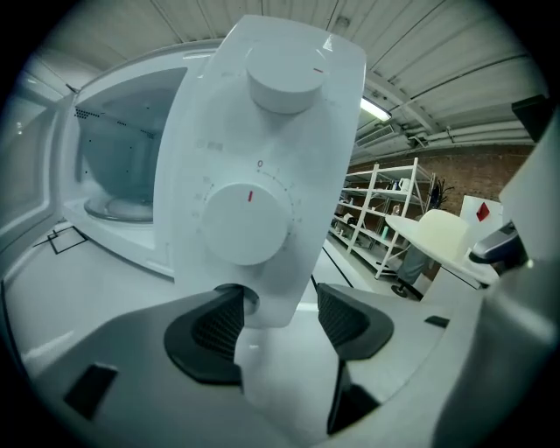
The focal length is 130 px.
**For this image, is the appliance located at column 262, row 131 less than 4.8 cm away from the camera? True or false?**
false

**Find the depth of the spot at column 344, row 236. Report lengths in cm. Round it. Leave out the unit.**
322

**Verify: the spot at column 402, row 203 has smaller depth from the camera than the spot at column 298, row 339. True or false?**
false

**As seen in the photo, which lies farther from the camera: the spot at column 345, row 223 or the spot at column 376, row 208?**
spot at column 345, row 223

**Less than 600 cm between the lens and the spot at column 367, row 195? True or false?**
true

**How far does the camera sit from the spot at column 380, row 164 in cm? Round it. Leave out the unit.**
281

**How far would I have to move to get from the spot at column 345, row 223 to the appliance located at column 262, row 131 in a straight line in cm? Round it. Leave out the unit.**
375

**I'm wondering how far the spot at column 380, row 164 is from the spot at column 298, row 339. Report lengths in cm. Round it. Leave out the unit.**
409

